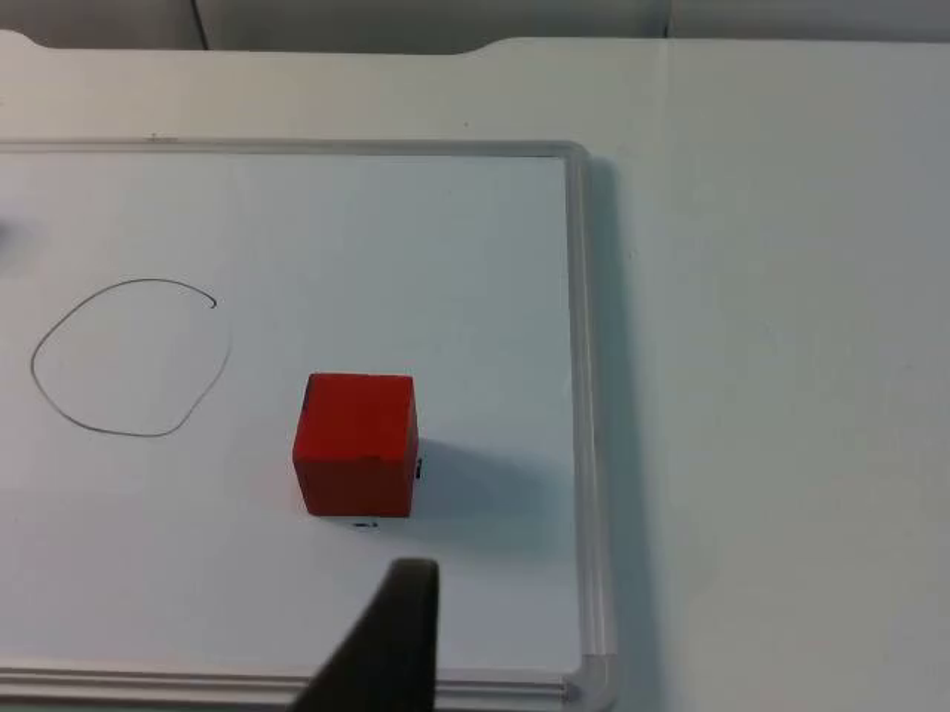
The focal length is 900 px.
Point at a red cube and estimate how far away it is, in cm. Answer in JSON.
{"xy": [358, 433], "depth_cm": 39.9}
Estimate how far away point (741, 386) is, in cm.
49.0
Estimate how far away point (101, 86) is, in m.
0.706
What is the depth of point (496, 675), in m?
0.383
